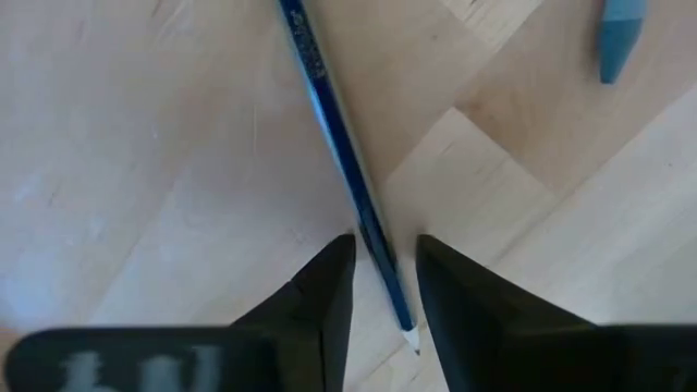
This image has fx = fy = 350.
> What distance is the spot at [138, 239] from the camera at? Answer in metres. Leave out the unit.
0.094
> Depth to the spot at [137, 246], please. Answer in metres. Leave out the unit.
0.095
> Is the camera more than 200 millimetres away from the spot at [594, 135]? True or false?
false
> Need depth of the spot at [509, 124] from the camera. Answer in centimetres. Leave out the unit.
8.5
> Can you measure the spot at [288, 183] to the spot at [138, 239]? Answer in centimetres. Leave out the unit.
4.4
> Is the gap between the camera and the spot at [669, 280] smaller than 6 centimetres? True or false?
false
